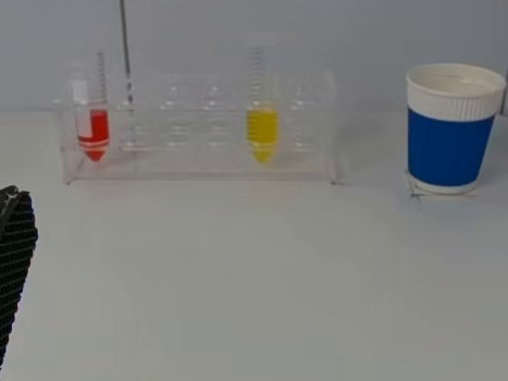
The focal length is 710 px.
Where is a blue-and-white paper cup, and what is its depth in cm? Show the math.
Location: (451, 88)
Edges: (456, 63), (456, 193)
Size in the image = 193 - 63 = 130 px
True size ≈ 11.0 cm
Depth = focal length * true size / size in the image = 710 * 11.0 / 130 = 60.1 cm
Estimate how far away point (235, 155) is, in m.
0.610
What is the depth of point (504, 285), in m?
0.477
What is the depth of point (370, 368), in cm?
41.0
